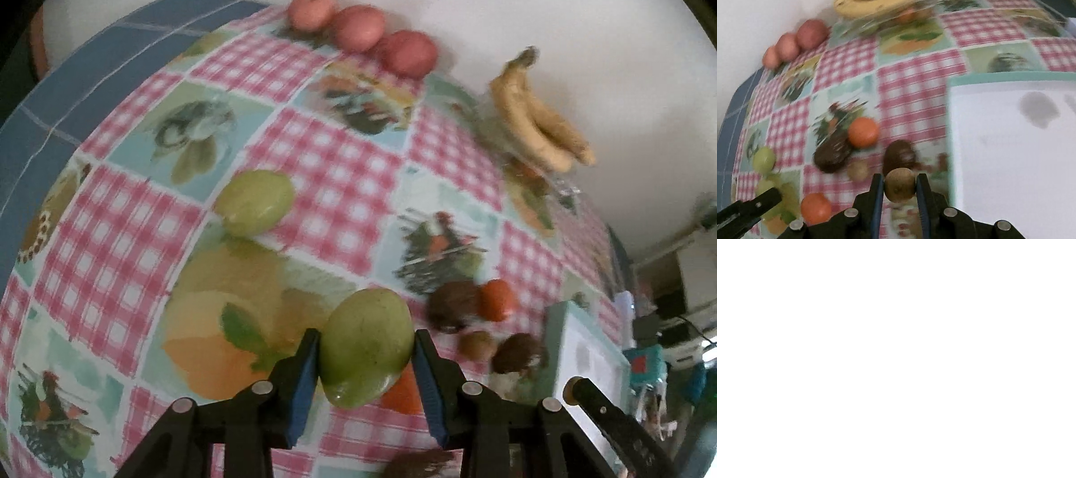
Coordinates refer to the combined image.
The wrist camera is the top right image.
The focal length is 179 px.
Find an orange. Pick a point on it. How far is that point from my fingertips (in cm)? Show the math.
Where the fingertips would meet: at (899, 182), depth ≈ 12.9 cm
Orange: at (863, 132), depth ≈ 18.7 cm
Forward = object depth − fingertip depth = 18.7 − 12.9 = 5.8 cm
Right of the fingertips ≈ -3.8 cm
Down from the fingertips ≈ -3.8 cm
Distance = √(forward² + right² + down²) = √(5.8² + (-3.8)² + (-3.8)²) = 7.9 cm
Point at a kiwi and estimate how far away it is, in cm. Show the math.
Position in the image: (900, 185)
Edges: (900, 167), (900, 202)
Size in pixels = 202 − 167 = 35 px
Real size ≈ 2.4 cm
Distance = focal length × real size / size in pixels = 179 × 2.4 / 35 = 12.3 cm
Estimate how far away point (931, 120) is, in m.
0.199
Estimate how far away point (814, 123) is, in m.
0.253
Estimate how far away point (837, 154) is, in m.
0.191
